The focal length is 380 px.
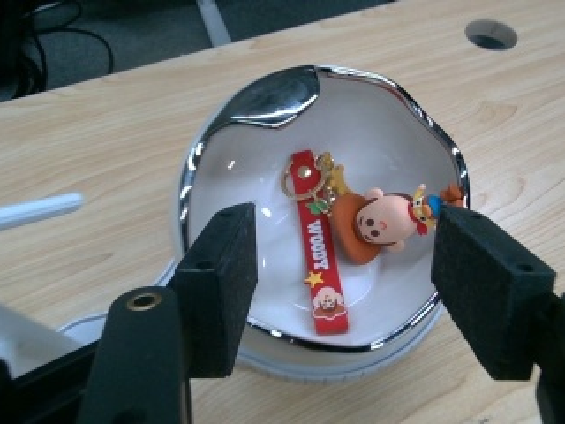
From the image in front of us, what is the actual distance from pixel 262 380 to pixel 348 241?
0.089 m

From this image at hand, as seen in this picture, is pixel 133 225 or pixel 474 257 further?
pixel 133 225

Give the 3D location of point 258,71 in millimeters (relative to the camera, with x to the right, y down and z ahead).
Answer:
(-20, -124, 341)

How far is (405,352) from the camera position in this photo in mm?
197

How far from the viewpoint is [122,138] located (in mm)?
306

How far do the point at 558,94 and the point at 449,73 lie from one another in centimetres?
9.3

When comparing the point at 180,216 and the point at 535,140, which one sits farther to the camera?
the point at 535,140

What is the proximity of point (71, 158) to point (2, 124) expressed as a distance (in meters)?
0.075

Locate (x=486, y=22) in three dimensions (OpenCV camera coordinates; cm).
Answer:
(20.3, -18.9, 36.5)

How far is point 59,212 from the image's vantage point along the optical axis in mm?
139

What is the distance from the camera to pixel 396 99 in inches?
7.08

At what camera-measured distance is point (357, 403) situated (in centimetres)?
19.9

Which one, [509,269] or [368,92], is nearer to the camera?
[509,269]

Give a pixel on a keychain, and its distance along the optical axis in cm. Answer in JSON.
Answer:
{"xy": [325, 253], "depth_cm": 21.2}

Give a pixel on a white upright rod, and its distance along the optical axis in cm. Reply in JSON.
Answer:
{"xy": [7, 218], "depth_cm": 12.6}

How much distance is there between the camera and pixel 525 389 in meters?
0.197

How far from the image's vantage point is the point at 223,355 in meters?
0.078

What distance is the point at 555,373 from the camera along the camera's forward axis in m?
0.063

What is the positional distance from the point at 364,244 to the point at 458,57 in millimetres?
237
